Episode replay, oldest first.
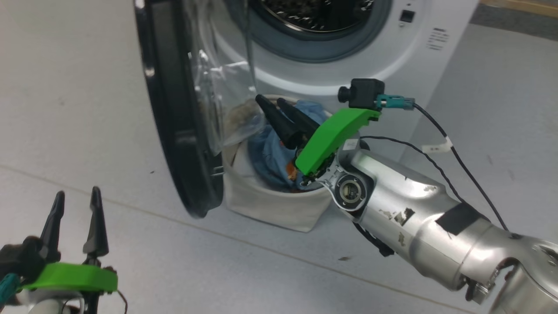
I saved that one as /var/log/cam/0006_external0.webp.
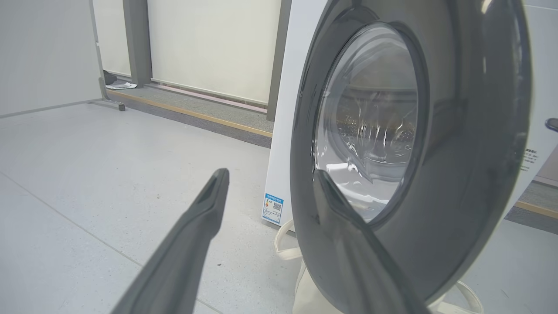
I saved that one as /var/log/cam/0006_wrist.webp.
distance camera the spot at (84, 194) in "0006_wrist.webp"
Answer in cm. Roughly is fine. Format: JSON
{"answer_cm": 76}
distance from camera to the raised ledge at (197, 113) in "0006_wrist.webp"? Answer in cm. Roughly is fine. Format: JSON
{"answer_cm": 147}
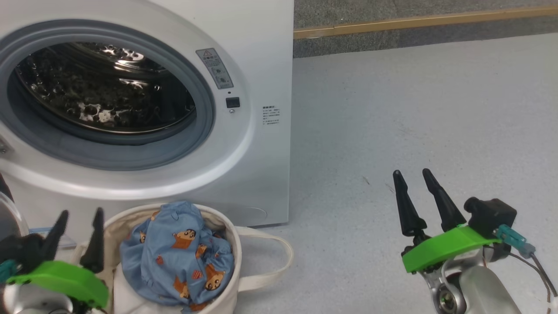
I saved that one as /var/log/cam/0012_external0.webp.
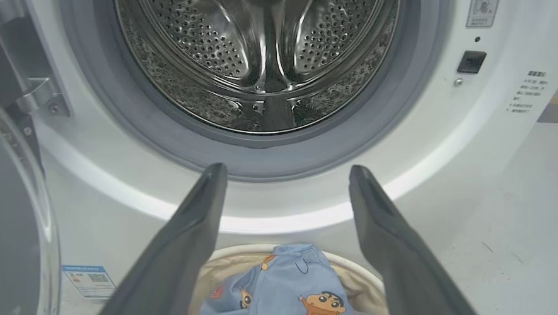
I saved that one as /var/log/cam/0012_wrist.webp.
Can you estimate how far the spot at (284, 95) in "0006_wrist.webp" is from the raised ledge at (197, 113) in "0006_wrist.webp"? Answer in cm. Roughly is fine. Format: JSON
{"answer_cm": 109}
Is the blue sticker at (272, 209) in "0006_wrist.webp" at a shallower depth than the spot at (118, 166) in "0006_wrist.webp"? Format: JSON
{"answer": true}
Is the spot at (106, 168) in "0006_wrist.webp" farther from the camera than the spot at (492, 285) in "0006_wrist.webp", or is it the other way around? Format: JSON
{"answer": "spot at (106, 168) in \"0006_wrist.webp\""}
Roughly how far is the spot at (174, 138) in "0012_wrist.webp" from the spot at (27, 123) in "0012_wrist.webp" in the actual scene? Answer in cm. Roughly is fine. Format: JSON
{"answer_cm": 13}
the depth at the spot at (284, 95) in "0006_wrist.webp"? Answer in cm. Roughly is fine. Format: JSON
{"answer_cm": 56}
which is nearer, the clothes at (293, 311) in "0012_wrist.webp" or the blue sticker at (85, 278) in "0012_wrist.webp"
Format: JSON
{"answer": "clothes"}
